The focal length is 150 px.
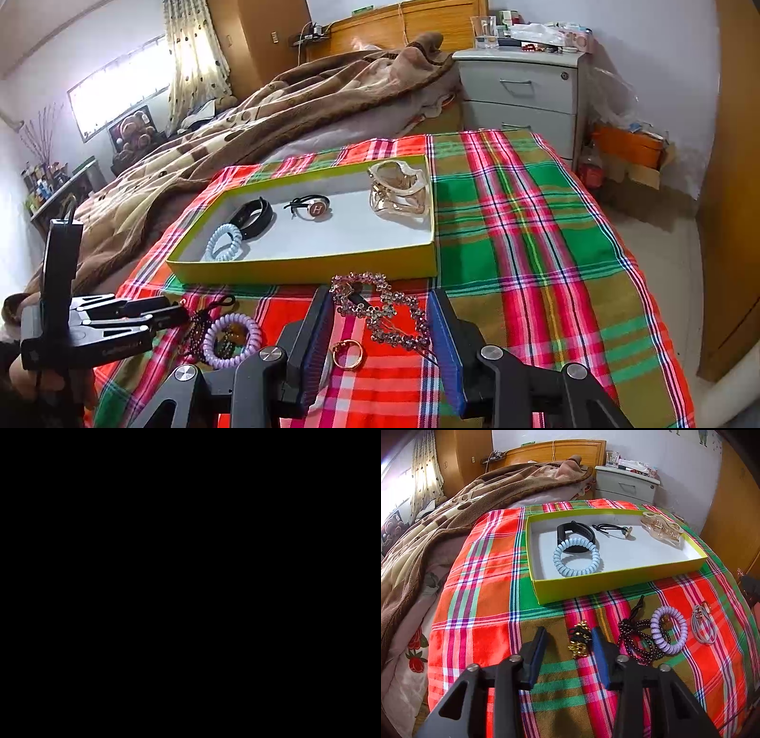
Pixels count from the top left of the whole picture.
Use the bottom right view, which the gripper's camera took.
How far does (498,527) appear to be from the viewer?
0.232m

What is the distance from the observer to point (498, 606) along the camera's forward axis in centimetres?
13.9

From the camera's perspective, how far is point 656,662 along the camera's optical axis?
0.105 m

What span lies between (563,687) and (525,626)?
6.4 cm

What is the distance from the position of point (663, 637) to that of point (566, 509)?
0.296 metres

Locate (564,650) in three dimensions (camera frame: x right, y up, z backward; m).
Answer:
(-0.003, -0.049, -0.116)

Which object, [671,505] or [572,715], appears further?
[671,505]

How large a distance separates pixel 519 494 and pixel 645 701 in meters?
0.607

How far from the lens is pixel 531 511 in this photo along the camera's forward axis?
0.278 m

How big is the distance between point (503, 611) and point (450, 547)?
0.335 m

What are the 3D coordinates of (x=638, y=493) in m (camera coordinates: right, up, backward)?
(0.422, 0.598, -0.653)

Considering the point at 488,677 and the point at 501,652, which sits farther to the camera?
the point at 501,652

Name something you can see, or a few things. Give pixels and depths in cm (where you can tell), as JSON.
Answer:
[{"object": "black-and-gold hair tie", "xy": [579, 640]}, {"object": "plaid cloth", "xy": [480, 596], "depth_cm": 14.7}]

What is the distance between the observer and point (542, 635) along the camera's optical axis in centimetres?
10.4

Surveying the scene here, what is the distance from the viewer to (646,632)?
0.407ft

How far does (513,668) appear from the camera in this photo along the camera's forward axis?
0.219 feet

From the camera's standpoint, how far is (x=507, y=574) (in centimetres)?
16.8

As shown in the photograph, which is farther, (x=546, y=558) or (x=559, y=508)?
(x=559, y=508)
